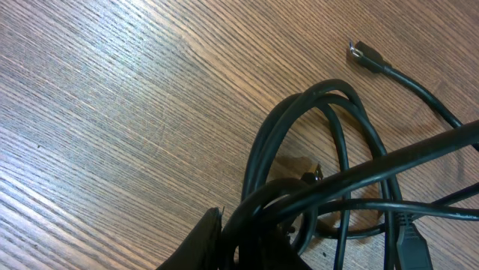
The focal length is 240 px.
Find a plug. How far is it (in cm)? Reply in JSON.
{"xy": [367, 56], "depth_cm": 16.5}
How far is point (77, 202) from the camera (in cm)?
15.0
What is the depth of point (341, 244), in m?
0.172
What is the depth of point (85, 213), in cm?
15.1
